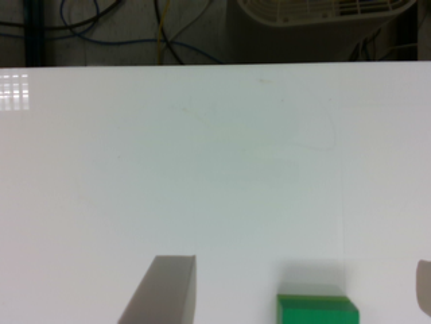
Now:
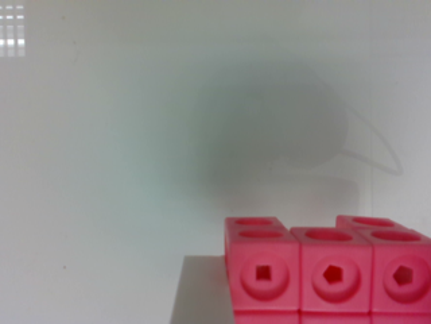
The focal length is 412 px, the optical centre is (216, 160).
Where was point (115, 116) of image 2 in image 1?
out of view
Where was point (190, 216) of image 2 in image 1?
out of view
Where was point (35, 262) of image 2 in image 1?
out of view
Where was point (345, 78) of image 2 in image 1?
out of view
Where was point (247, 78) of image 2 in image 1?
out of view
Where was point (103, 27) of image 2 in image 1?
[21, 309]
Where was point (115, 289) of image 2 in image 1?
out of view
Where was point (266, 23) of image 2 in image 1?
[104, 306]
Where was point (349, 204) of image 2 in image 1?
out of view
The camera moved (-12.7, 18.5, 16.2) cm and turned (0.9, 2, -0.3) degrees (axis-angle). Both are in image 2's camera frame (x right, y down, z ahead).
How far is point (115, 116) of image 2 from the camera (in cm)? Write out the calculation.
Same point in image 1: out of view, so can't triangulate
Depth by eye ≈ 18.0 cm
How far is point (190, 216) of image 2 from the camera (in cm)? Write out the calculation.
Same point in image 1: out of view, so can't triangulate
Depth by eye ≈ 18.3 cm
